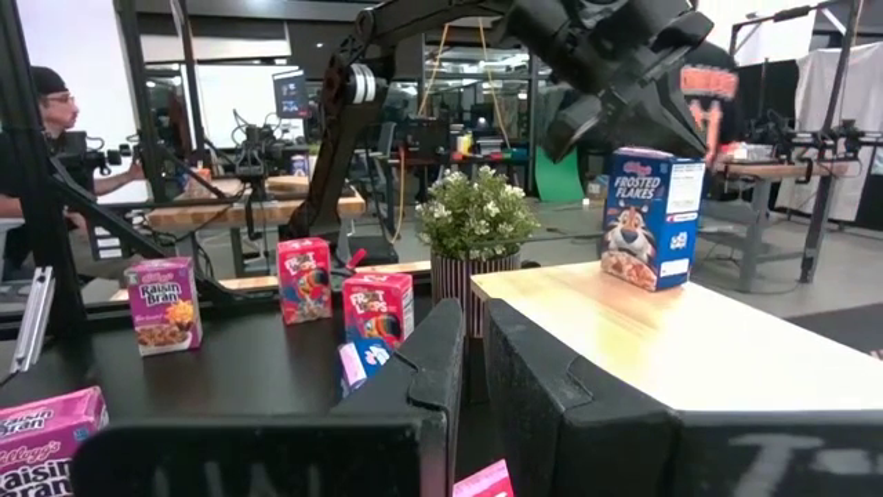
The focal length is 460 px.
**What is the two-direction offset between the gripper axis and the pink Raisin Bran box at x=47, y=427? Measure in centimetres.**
left: 24.7 centimetres and down: 13.7 centimetres

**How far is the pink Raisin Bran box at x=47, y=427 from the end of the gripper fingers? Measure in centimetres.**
30.6 centimetres

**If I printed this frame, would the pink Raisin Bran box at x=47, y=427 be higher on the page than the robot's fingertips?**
no

